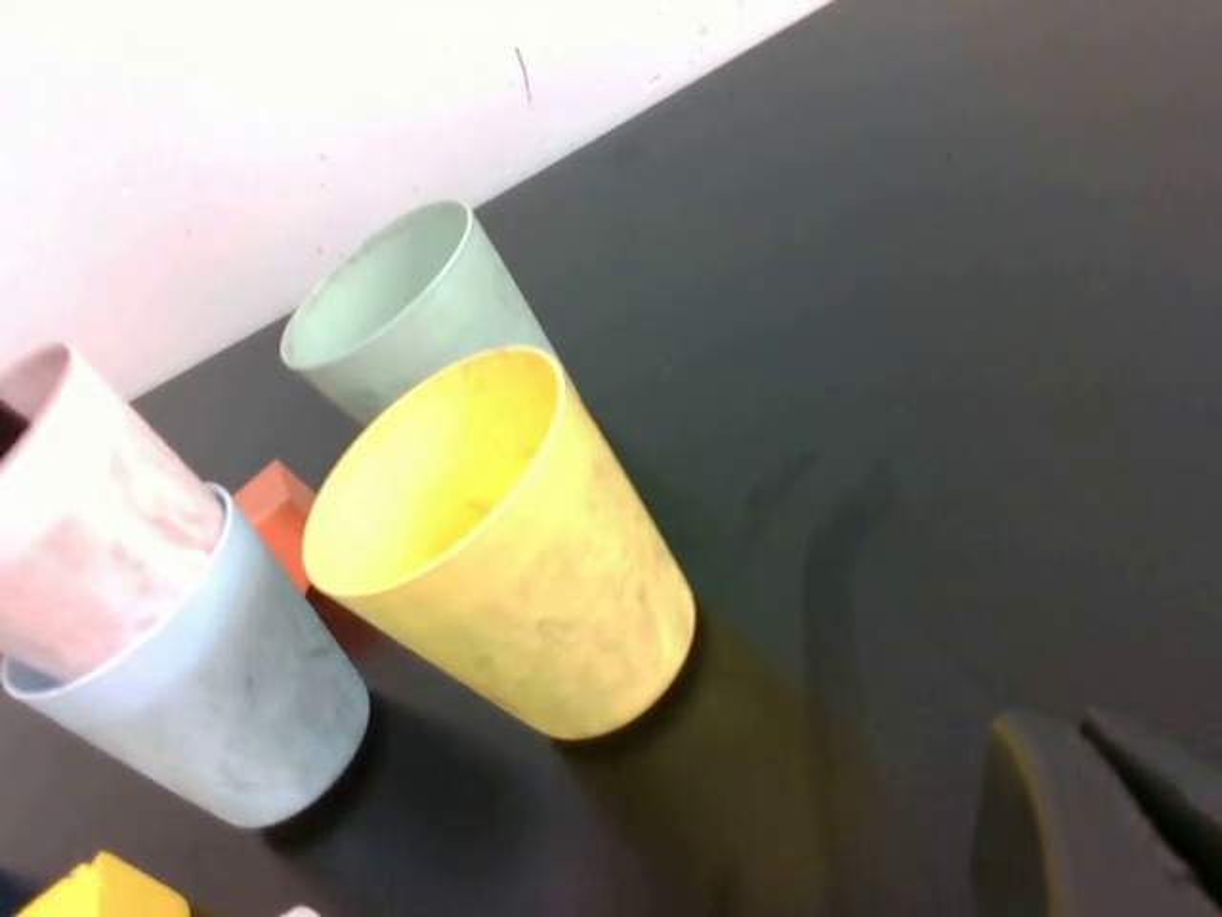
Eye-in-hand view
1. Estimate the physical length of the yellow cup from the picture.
104 millimetres.
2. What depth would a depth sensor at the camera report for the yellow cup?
251 millimetres.
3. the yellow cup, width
69 millimetres.
